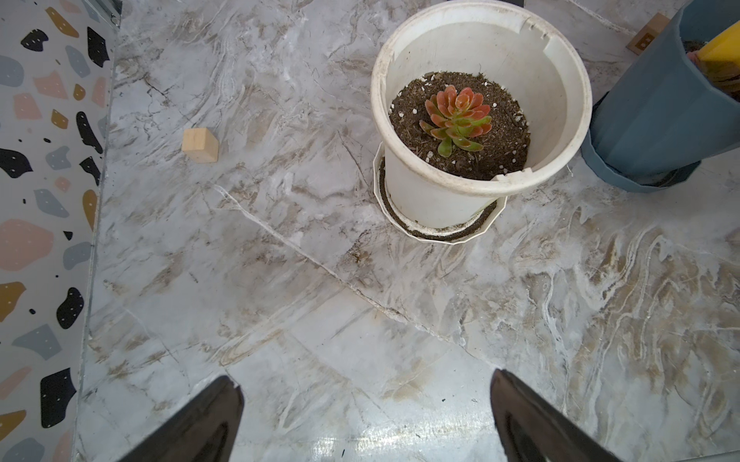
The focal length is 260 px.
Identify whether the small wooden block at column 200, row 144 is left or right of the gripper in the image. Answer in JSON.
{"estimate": "left"}

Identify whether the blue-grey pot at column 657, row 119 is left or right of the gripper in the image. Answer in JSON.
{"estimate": "right"}

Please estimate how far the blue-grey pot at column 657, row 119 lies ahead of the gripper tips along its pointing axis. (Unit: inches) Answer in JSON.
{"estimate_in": 8.3}

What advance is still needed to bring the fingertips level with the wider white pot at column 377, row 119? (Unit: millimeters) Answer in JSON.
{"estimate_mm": 152}

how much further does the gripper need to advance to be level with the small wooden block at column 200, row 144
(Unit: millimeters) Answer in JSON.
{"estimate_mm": 278}

